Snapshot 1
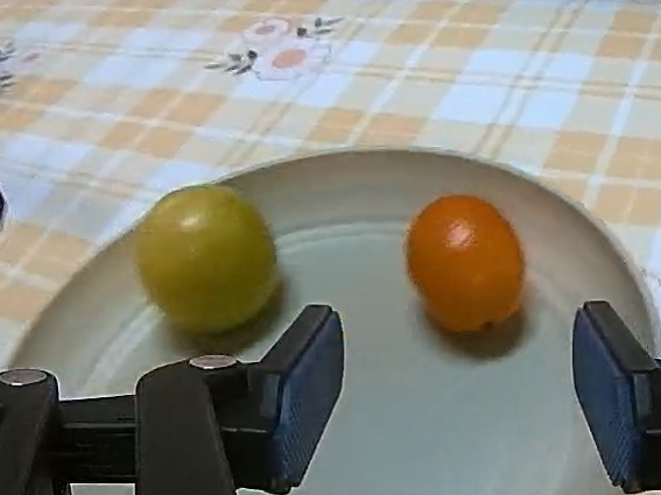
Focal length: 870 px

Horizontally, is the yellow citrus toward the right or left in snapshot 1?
left
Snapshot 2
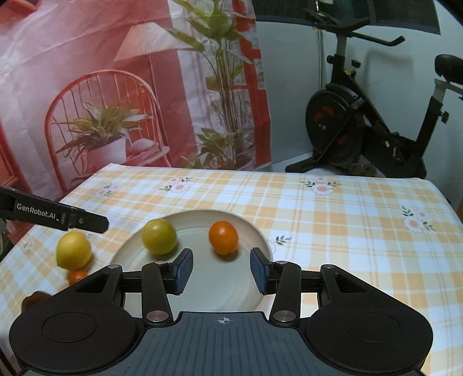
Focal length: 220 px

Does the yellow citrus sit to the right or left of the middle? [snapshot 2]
left
